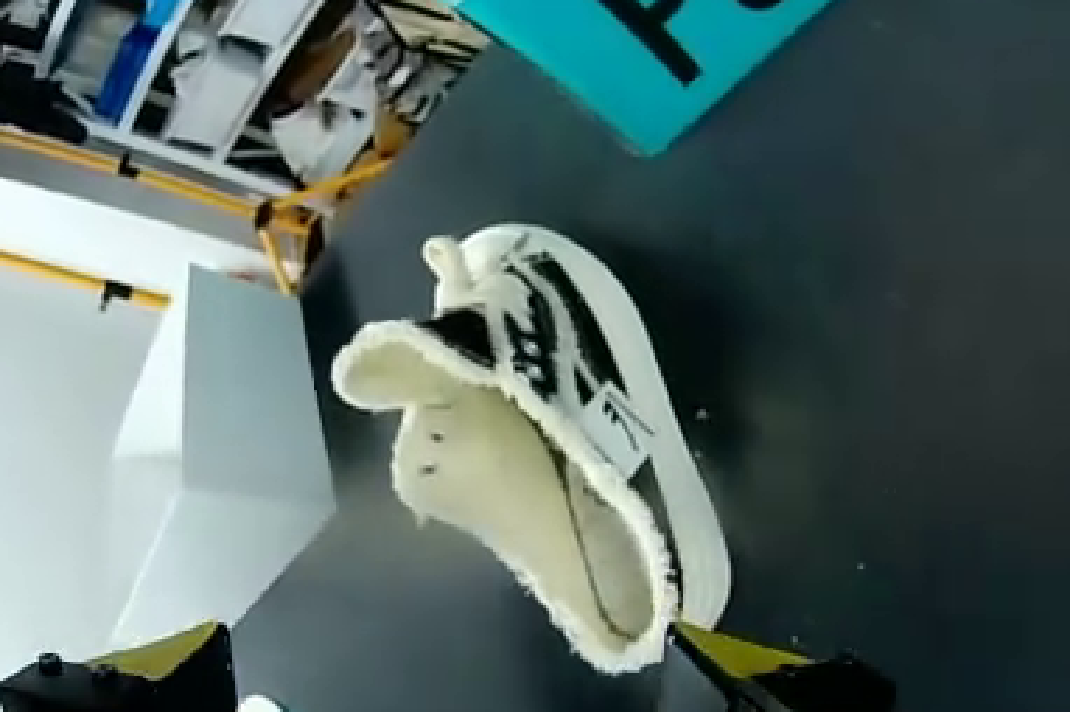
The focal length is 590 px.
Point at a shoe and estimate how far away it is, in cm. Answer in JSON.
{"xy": [581, 461], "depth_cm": 22.2}
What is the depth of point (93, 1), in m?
1.671
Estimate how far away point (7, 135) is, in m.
1.387
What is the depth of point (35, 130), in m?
1.432
